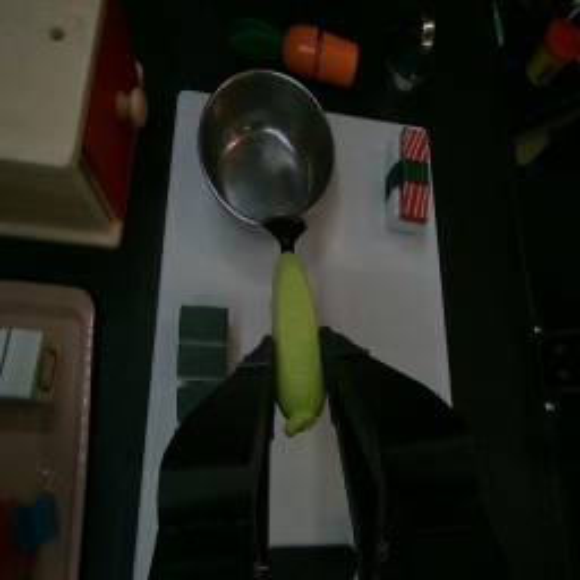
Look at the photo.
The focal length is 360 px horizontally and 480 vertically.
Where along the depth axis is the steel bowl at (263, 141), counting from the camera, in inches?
I'd estimate 13.9 in.
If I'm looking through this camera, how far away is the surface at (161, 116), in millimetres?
About 348 mm.
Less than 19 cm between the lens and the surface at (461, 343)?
No
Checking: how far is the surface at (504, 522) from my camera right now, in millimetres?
Its depth is about 323 mm.
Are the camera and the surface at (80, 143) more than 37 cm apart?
No
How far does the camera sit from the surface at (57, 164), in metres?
Close to 0.227 m.
